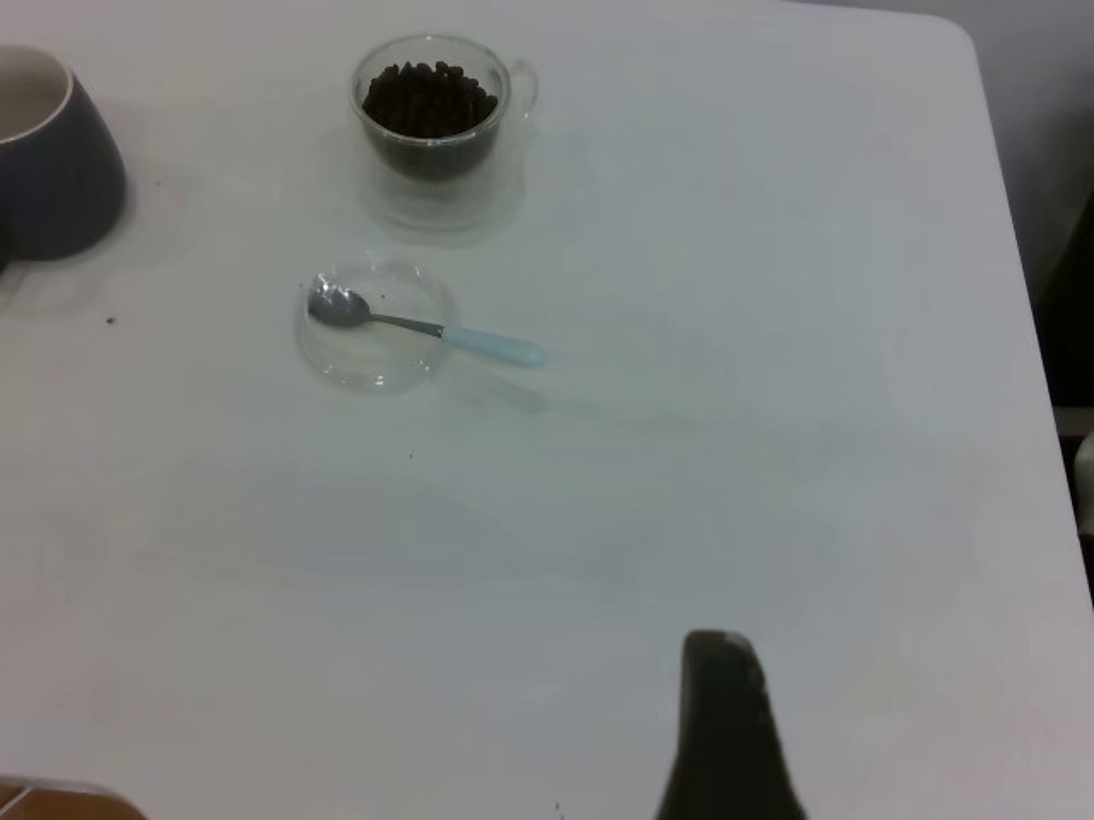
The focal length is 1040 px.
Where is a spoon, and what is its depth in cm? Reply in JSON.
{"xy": [335, 306], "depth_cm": 56.3}
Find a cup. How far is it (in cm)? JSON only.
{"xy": [62, 175], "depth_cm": 53.8}
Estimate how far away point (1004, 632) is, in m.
0.49
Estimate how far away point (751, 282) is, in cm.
58.8
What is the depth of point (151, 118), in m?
0.63
